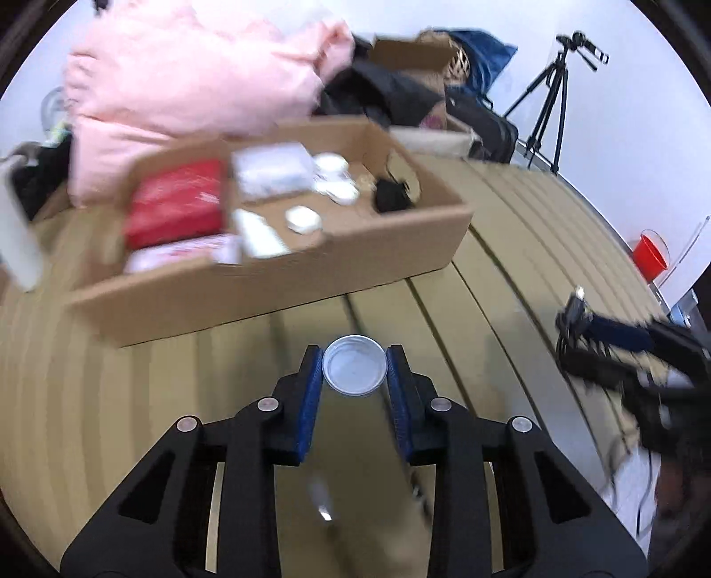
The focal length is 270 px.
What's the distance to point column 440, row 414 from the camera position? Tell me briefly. 6.9 centimetres from the camera.
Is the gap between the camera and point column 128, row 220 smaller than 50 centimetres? Yes
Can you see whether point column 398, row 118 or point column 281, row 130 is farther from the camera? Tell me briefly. Point column 398, row 118.
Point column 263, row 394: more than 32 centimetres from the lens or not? No
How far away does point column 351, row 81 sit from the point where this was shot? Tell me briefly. 36.0 centimetres or so.
